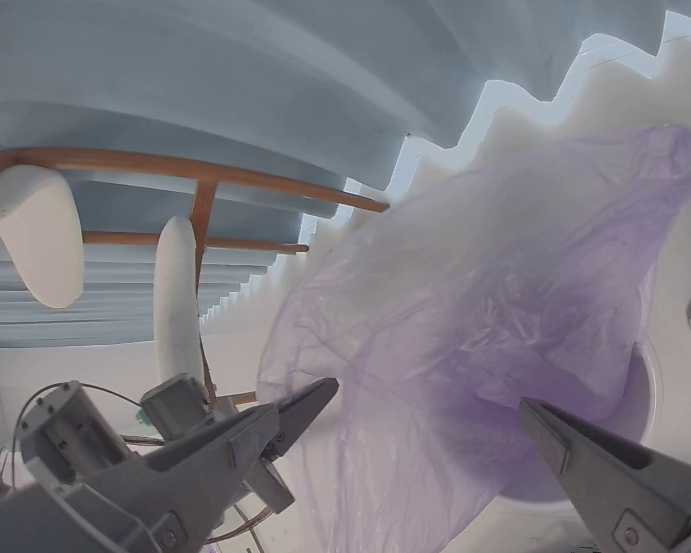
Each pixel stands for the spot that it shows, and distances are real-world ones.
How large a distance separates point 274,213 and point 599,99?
80.4cm

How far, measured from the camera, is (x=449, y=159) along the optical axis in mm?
501

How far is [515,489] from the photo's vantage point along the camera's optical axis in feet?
0.576

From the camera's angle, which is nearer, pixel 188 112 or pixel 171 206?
pixel 188 112

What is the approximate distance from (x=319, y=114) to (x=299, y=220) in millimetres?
428

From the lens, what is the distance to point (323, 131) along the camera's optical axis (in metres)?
0.446

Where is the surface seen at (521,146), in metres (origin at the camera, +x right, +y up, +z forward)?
(0.313, 0.246, 0.383)

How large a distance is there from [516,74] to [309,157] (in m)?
0.390

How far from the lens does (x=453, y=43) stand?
0.307 metres

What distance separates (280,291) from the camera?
1.031 metres

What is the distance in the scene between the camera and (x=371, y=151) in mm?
525

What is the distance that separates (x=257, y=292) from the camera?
3.859 feet

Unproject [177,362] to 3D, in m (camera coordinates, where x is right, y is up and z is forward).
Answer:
(-0.191, -0.092, 0.267)

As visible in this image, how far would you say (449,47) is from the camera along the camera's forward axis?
309 mm

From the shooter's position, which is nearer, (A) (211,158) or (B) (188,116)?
(B) (188,116)

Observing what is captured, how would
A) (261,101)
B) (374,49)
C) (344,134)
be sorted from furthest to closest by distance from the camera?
(344,134)
(261,101)
(374,49)

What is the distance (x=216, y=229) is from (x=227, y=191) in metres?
0.167

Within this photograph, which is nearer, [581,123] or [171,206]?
[581,123]

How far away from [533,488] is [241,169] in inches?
22.54

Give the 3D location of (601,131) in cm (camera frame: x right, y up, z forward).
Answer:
(40.6, 25.0, 26.9)

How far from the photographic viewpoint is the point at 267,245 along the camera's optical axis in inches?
30.99

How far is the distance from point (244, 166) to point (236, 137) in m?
0.078

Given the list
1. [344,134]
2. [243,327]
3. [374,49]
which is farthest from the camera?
[243,327]
